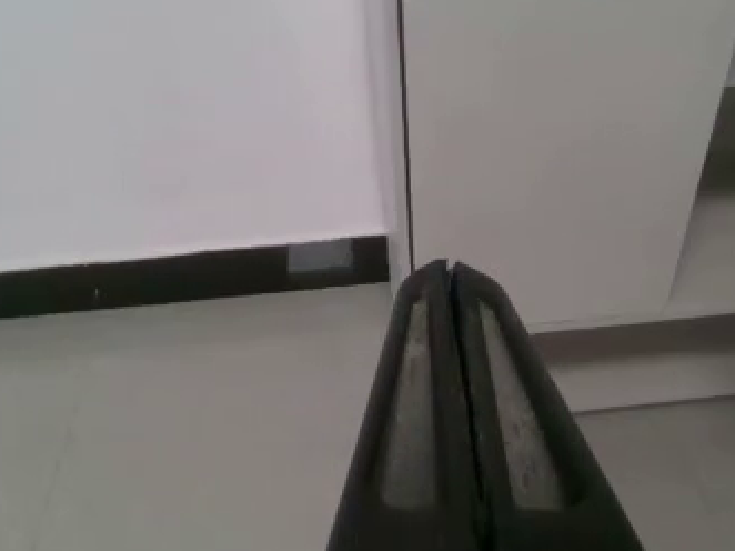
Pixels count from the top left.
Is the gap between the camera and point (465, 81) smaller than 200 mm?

No.

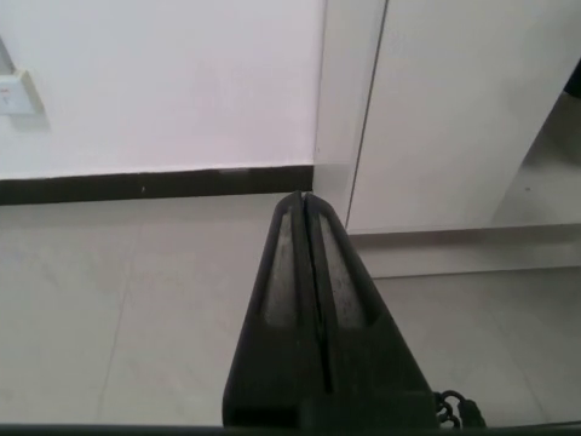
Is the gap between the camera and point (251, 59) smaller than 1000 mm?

Yes.

